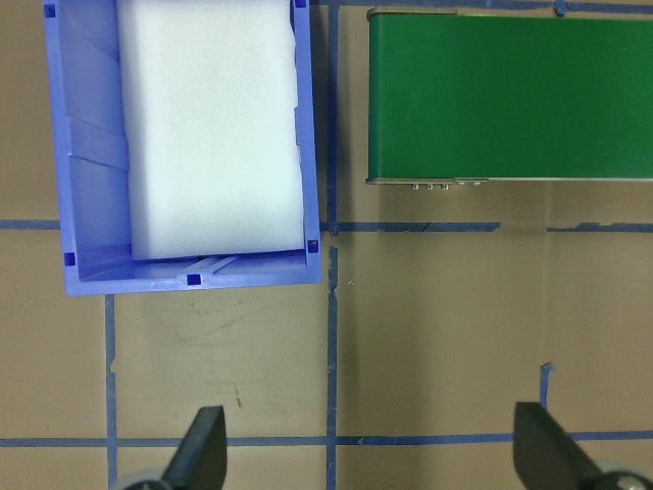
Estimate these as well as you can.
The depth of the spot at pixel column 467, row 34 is 43 cm.
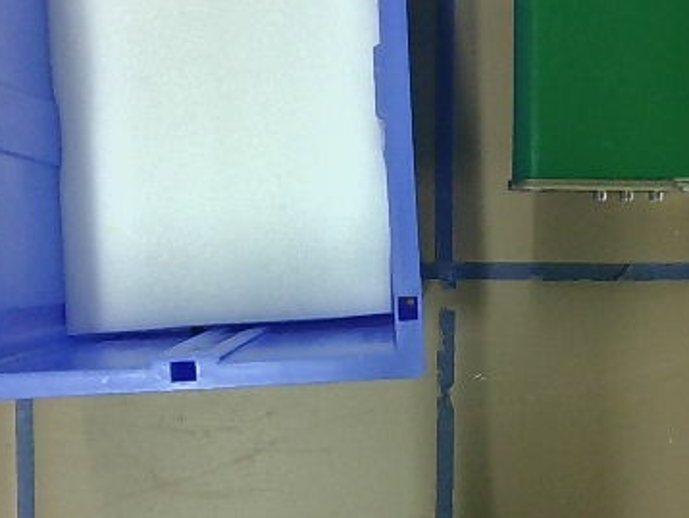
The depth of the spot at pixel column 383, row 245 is 48 cm.
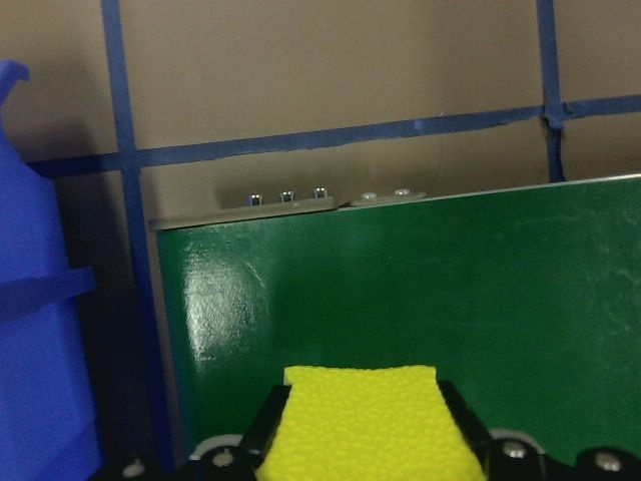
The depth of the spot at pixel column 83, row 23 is 26 cm.
